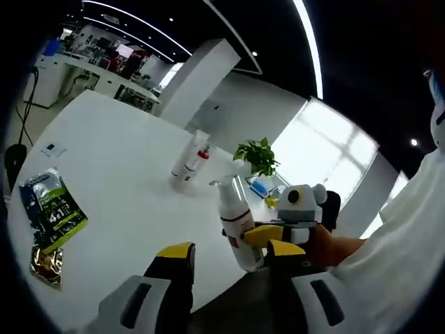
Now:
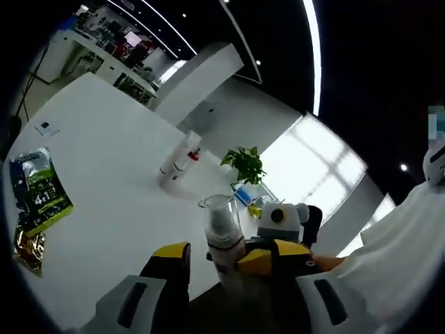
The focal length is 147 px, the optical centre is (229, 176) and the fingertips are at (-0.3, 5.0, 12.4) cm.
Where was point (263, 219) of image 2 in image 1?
[281, 203]
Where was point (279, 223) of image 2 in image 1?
[295, 204]
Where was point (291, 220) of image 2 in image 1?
[307, 200]
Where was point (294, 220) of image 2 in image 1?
[310, 200]
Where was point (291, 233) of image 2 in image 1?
[307, 213]
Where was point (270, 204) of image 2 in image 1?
[286, 190]
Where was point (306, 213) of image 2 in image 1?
[323, 195]
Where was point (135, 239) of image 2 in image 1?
[151, 244]
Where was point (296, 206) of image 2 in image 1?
[312, 188]
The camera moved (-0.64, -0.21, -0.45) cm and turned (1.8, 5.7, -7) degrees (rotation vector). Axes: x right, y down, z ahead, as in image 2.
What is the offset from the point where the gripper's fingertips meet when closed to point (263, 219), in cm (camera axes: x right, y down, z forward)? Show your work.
In image 1: (281, 203)
Lens distortion: small
Without the rotation = (281, 203) rotated by (-1.8, -5.7, 7) degrees = (262, 212)
Shift in y = 212 - 219 = -7 px, too small to triangulate
Depth by eye ≈ 23.8 cm
Right of the camera ≈ 5.9 cm
Down from the camera ≈ 7.3 cm
From the fingertips = (right, down, depth) - fingertips = (5.9, 7.3, 23.8) - (-0.3, 5.0, 12.4) = (6.2, 2.3, 11.4) cm
Between the fingers? no
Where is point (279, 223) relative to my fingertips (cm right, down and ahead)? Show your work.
In image 1: (295, 204)
Lens distortion: small
Without the rotation = (295, 204) rotated by (-1.8, -5.7, 7) degrees = (275, 214)
Shift in y = 214 - 223 = -9 px, too small to triangulate
Depth by eye ≈ 21.7 cm
Right of the camera ≈ 8.0 cm
Down from the camera ≈ 7.6 cm
From the fingertips = (right, down, depth) - fingertips = (8.0, 7.6, 21.7) - (-0.3, 5.0, 12.4) = (8.3, 2.6, 9.3) cm
Between the fingers? no
